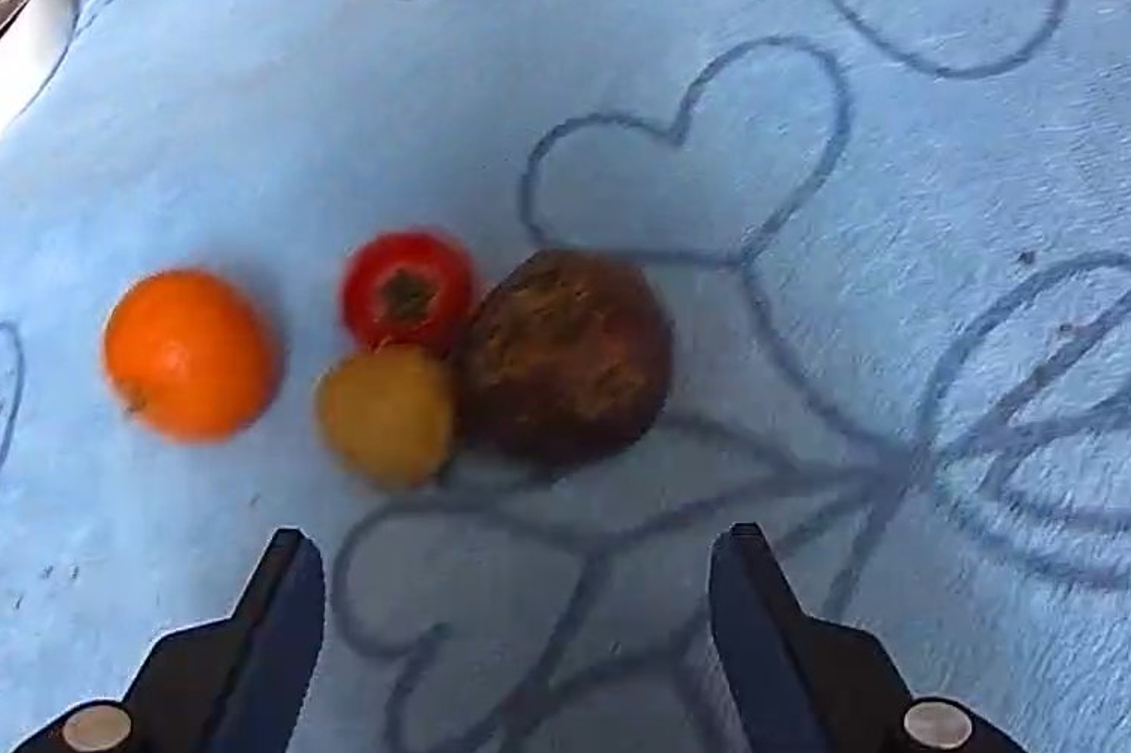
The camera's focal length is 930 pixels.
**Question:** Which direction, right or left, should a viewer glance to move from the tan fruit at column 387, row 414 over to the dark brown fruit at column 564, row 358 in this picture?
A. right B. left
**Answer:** A

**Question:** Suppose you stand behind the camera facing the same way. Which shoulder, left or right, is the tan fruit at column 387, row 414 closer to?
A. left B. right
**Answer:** A

